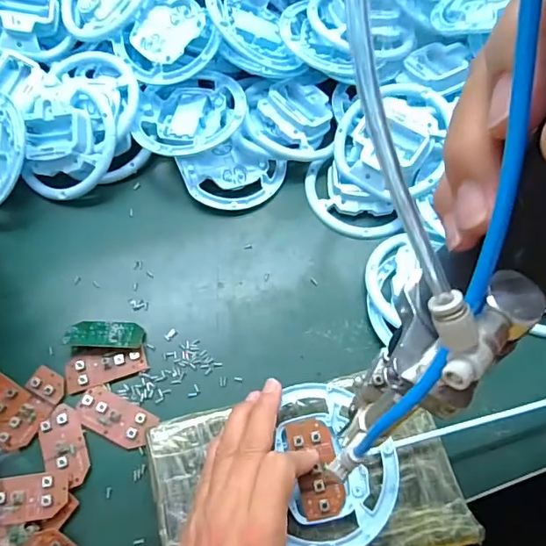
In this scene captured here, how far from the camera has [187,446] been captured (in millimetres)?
345

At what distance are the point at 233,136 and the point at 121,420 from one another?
0.853 feet

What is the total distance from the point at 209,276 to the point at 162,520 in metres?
0.19

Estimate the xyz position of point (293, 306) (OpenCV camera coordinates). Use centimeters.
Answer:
(1.7, 2.8, 40.9)

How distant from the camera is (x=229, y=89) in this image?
1.491 ft

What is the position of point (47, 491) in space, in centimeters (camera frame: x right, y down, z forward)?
(-15.4, 14.9, 33.6)

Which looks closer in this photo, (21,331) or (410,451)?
(410,451)

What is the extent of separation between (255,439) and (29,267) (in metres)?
0.25

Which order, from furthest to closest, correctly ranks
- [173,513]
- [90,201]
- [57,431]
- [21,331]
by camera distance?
1. [90,201]
2. [21,331]
3. [57,431]
4. [173,513]

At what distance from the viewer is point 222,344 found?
396mm

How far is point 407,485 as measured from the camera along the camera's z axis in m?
0.34

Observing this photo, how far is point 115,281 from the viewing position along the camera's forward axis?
1.366 ft

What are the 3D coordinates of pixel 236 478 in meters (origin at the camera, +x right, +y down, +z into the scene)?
(-0.022, 0.123, 0.295)

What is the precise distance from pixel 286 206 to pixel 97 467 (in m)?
0.26

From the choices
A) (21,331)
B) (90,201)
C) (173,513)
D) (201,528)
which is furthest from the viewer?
(90,201)

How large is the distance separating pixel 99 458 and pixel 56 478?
30mm

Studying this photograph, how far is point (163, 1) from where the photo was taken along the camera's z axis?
0.45 m

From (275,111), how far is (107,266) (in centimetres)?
20.4

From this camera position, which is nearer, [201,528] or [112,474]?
[201,528]

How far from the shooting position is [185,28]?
450mm

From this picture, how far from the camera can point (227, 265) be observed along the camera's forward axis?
0.43 m

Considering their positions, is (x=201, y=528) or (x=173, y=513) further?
(x=173, y=513)

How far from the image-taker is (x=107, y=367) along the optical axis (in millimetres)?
381
